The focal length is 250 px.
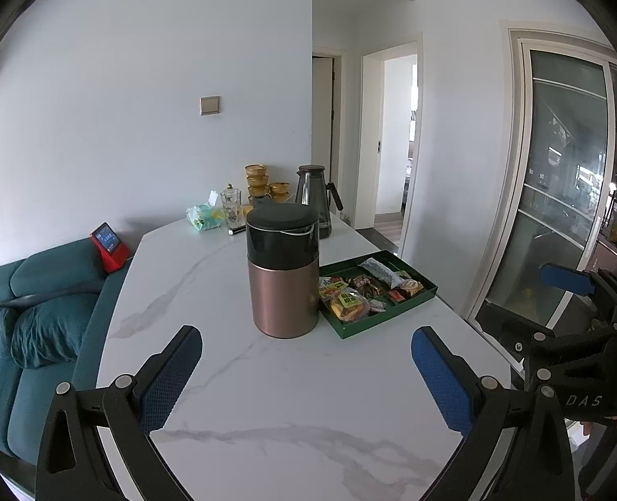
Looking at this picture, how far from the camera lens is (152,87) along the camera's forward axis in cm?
74.3

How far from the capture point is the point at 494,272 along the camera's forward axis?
1.243 m

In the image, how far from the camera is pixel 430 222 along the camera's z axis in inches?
65.08

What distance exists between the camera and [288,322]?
456 mm

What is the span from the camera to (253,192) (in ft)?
3.514

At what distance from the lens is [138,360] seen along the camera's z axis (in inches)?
14.97

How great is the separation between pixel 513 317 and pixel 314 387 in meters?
0.357

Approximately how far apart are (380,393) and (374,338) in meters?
0.129

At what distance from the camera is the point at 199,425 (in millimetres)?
292

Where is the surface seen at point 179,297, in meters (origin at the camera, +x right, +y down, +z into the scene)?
(-0.327, 0.118, 0.566)

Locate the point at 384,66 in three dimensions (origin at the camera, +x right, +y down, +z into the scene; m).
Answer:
(0.820, -1.959, 2.022)

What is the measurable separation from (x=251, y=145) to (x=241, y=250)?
544 millimetres

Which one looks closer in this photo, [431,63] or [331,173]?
[431,63]

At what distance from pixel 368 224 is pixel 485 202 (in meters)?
1.722

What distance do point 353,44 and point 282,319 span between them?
8.914ft

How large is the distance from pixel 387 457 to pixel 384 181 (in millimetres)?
2874

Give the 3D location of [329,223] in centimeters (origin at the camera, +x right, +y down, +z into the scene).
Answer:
(7.4, -9.5, 87.2)

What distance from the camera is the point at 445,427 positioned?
0.286 meters

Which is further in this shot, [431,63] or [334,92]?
[334,92]

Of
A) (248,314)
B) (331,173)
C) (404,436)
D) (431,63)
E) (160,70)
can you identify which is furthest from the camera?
(331,173)

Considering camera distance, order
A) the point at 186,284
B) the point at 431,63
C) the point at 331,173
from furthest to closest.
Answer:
the point at 331,173, the point at 431,63, the point at 186,284

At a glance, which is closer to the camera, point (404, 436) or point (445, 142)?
point (404, 436)

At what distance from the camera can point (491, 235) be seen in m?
1.173
